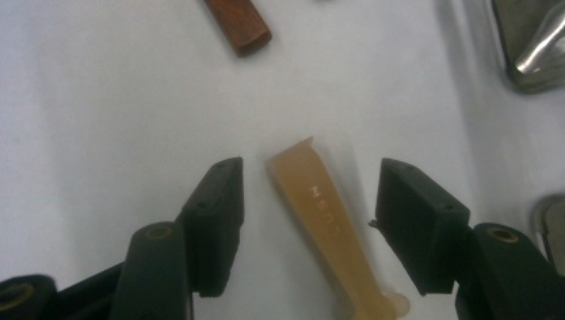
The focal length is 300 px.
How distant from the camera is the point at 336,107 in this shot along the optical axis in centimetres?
12.5

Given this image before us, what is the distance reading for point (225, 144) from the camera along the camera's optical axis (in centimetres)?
12.3

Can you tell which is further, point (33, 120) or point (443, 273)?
point (33, 120)

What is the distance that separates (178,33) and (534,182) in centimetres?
16.5

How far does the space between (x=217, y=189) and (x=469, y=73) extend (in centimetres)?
11.9

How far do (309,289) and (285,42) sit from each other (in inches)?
4.09

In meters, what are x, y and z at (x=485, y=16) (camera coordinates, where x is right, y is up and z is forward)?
(0.090, 0.063, 0.129)

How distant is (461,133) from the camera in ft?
0.412

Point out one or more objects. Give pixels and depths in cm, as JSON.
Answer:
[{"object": "plastic spoon", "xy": [329, 227], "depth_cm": 11.2}]

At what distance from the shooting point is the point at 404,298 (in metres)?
0.115

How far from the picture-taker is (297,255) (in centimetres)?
12.1

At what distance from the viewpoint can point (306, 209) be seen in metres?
0.112

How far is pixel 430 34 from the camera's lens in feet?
0.418

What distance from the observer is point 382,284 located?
0.399 feet

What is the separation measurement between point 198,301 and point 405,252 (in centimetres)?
8.5

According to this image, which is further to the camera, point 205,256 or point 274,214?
point 274,214

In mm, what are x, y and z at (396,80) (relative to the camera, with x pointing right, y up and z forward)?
(49, 34, 126)
